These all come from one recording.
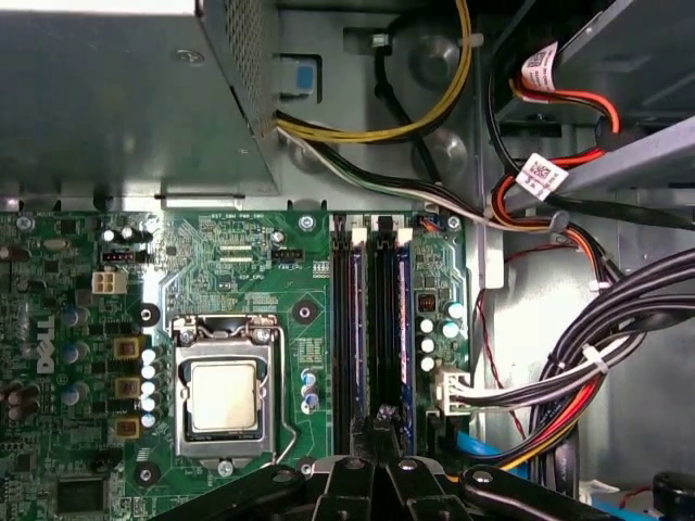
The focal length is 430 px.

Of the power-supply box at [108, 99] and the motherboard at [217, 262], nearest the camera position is the power-supply box.
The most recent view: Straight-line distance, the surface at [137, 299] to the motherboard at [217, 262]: four centimetres.
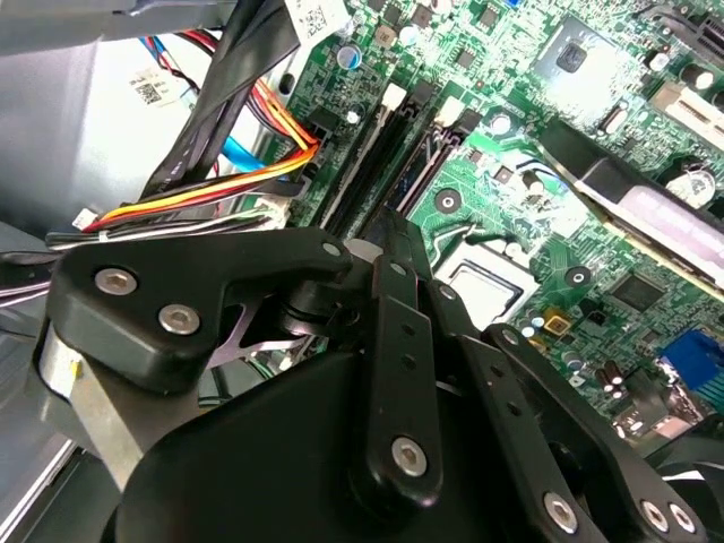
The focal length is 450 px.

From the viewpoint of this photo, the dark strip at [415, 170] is eighteen centimetres away.
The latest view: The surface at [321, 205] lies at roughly twenty centimetres from the camera.
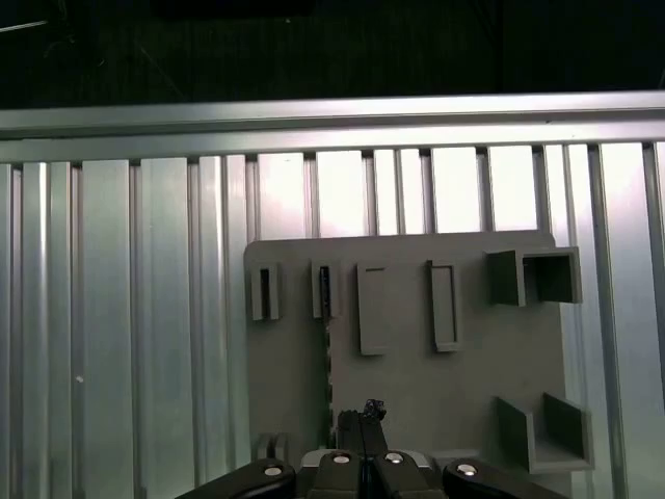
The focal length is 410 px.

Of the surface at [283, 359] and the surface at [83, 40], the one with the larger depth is the surface at [83, 40].
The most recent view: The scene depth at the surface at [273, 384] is twenty-seven centimetres.
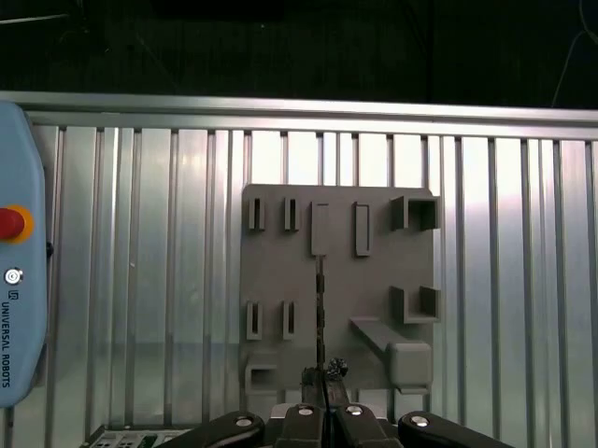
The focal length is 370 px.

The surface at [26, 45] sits one hundred fifteen centimetres from the camera.
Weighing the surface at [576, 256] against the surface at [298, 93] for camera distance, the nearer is the surface at [576, 256].
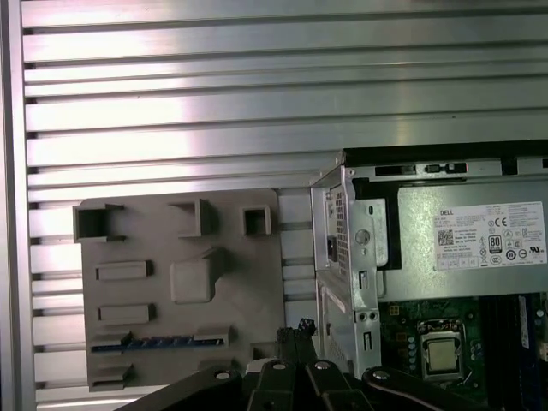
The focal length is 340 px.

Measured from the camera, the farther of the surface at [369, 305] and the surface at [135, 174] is the surface at [135, 174].
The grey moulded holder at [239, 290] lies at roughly thirty-seven centimetres from the camera.
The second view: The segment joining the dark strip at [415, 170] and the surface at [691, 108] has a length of ten centimetres.
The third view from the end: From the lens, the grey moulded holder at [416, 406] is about twenty-seven centimetres away.
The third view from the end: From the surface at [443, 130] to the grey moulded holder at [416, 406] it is nineteen centimetres.
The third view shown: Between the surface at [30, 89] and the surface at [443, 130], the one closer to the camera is the surface at [443, 130].
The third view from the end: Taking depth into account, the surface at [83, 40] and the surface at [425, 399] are one hundred twenty-four centimetres apart.
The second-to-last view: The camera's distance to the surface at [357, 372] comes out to thirty-nine centimetres.
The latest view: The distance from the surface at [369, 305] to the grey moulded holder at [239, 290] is nineteen centimetres.
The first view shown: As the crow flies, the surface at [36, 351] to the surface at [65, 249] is five centimetres.
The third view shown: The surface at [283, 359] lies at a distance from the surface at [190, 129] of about seventeen centimetres.
